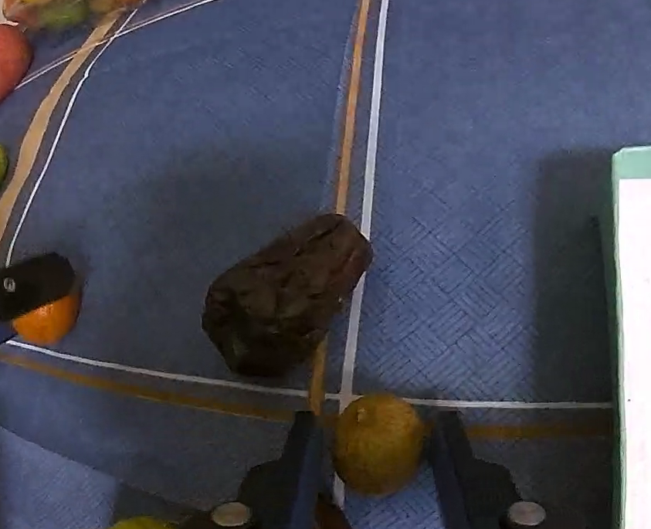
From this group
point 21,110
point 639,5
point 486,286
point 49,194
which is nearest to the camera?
point 486,286

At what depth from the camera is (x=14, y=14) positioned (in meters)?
0.305

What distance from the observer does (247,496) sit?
8.6 cm

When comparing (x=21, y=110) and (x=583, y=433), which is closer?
(x=583, y=433)

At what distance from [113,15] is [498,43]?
1.002 ft

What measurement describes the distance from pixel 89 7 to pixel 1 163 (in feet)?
0.522

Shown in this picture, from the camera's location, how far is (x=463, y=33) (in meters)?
0.180

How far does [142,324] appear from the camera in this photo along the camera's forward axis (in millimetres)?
171

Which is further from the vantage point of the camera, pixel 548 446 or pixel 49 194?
pixel 49 194

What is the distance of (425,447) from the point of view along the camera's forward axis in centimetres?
11.5

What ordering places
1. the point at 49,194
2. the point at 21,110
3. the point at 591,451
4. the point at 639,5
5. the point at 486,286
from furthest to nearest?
1. the point at 21,110
2. the point at 49,194
3. the point at 639,5
4. the point at 486,286
5. the point at 591,451

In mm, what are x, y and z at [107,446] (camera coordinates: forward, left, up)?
(154, 83, -66)

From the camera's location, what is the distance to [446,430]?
0.103 metres

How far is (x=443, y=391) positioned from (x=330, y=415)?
34 mm

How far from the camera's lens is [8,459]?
0.169 meters

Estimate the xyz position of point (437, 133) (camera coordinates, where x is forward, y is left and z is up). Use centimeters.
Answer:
(16.2, -3.9, 4.7)

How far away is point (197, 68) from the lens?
0.229 meters

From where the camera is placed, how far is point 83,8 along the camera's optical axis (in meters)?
0.319

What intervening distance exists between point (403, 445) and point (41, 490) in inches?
6.15

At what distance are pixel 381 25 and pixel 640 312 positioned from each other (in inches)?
6.39

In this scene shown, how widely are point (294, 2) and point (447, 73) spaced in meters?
0.109

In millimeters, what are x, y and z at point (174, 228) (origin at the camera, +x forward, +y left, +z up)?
(184, 61, 15)

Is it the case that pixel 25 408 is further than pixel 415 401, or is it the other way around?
pixel 25 408
